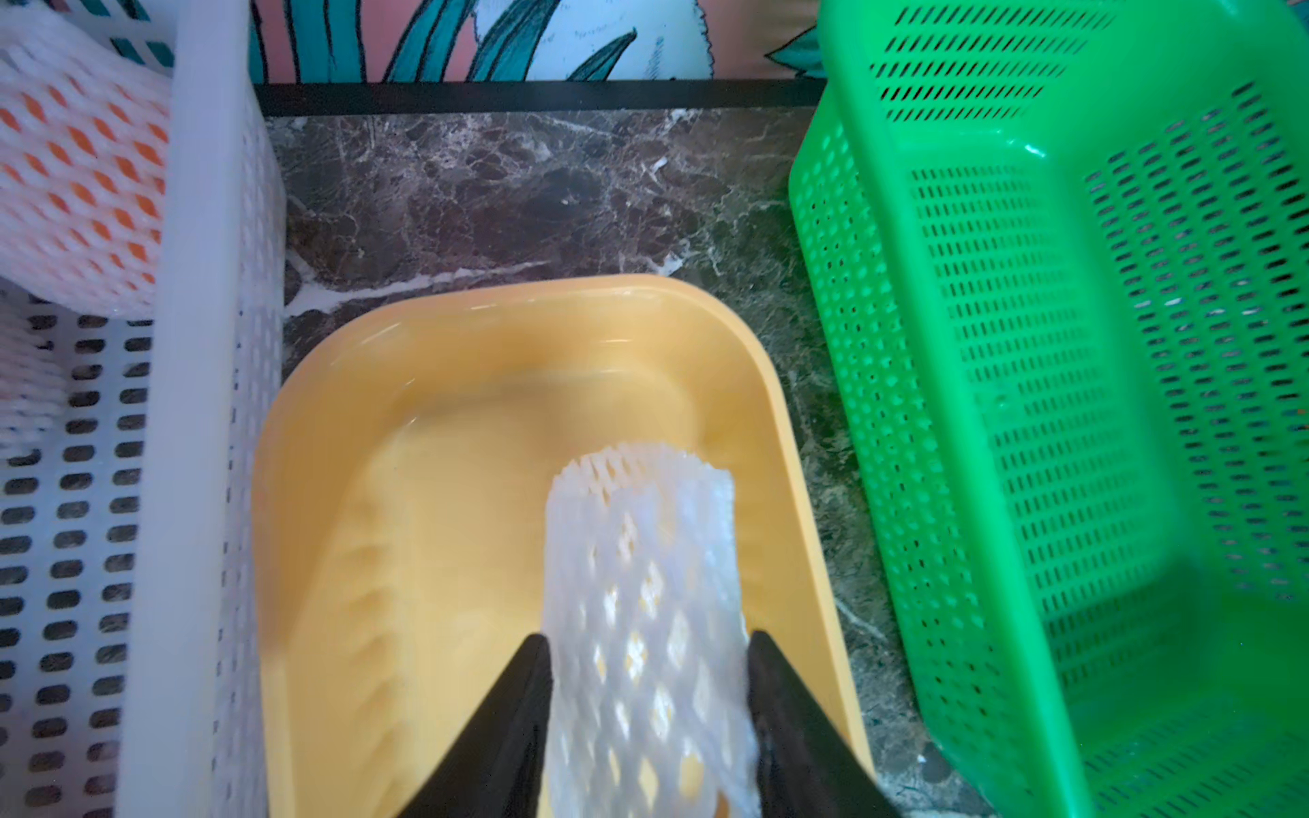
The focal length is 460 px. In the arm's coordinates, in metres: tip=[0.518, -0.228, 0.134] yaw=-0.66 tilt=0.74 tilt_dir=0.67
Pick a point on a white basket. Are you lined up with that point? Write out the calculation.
White basket: at (198, 458)
Spot straight below the gripper: (643, 656)
Offset right in the picture ≈ -0.089 m
Offset up in the picture ≈ 0.037 m
Picture right, in the arm's axes = (cos(yaw), sin(yaw)) = (cos(-0.66), sin(-0.66)) = (0.790, -0.613)
Picture up, in the arm's axes = (-sin(yaw), cos(yaw)) = (0.613, 0.790)
Move = offset right · picture right + offset up · picture up = -0.089 · (0.790, -0.613) + 0.037 · (0.613, 0.790) = (-0.048, 0.084) m
Goal = tip + move = (0.518, -0.228) + (-0.048, 0.084) = (0.470, -0.144) m
Distance to move = √((-0.048)² + 0.084²) = 0.097 m
Lined up (within 0.02 m)? 0.097 ≥ 0.02, so no
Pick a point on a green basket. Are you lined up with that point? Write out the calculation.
Green basket: at (1052, 185)
Spot straight below the gripper: (643, 656)
Offset right in the picture ≈ 0.292 m
Offset up in the picture ≈ 0.221 m
Picture right, in the arm's axes = (cos(yaw), sin(yaw)) = (cos(-0.66), sin(-0.66)) = (0.790, -0.613)
Picture up, in the arm's axes = (-sin(yaw), cos(yaw)) = (0.613, 0.790)
Move = offset right · picture right + offset up · picture up = 0.292 · (0.790, -0.613) + 0.221 · (0.613, 0.790) = (0.366, -0.004) m
Goal = tip + move = (0.518, -0.228) + (0.366, -0.004) = (0.884, -0.232) m
Distance to move = √(0.366² + (-0.004)²) = 0.366 m
Lined up (within 0.02 m)? 0.366 ≥ 0.02, so no
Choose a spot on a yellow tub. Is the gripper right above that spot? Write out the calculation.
Yellow tub: at (433, 413)
Spot straight below the gripper: (643, 656)
Offset right in the picture ≈ -0.067 m
Offset up in the picture ≈ 0.065 m
Picture right, in the arm's axes = (cos(yaw), sin(yaw)) = (cos(-0.66), sin(-0.66)) = (0.790, -0.613)
Picture up, in the arm's axes = (-sin(yaw), cos(yaw)) = (0.613, 0.790)
Move = offset right · picture right + offset up · picture up = -0.067 · (0.790, -0.613) + 0.065 · (0.613, 0.790) = (-0.013, 0.092) m
Goal = tip + move = (0.518, -0.228) + (-0.013, 0.092) = (0.505, -0.136) m
Distance to move = √((-0.013)² + 0.092²) = 0.093 m
Lined up (within 0.02 m)? 0.093 ≥ 0.02, so no
